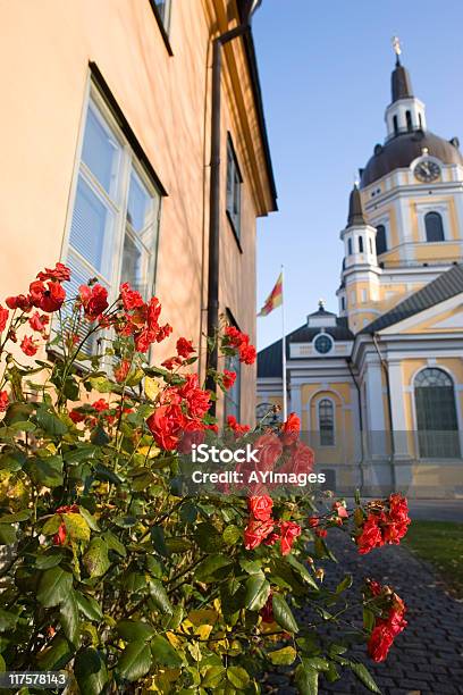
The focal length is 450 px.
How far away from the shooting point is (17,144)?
2.11 metres

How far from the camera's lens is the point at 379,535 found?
1.54m

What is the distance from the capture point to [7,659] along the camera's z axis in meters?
1.21

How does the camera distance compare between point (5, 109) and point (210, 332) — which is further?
point (210, 332)

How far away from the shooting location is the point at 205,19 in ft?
19.1

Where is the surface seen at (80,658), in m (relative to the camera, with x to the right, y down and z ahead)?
(-0.35, 0.72, 1.05)

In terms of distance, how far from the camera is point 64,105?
250 cm

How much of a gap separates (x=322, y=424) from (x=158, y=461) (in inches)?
1296

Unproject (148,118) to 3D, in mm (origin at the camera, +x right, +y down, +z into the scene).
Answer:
(-680, -1863, 3699)

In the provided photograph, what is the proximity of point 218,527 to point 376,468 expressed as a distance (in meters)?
20.7

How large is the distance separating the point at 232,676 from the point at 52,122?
101 inches

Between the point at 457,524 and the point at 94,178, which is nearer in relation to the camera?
the point at 94,178

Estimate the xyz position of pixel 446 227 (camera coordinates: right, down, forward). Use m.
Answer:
(18.21, -10.14, 38.44)

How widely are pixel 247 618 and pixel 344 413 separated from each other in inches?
1296

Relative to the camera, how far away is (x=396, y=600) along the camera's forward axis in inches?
57.9

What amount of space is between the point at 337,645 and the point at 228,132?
689 cm

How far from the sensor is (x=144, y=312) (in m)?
1.70

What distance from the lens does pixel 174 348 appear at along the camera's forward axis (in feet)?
13.7

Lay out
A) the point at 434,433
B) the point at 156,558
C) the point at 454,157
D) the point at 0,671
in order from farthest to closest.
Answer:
1. the point at 454,157
2. the point at 434,433
3. the point at 156,558
4. the point at 0,671

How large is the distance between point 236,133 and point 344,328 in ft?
98.4

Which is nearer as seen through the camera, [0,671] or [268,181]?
[0,671]

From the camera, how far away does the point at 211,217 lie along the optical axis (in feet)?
18.0

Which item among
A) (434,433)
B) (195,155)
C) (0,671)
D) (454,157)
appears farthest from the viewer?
(454,157)
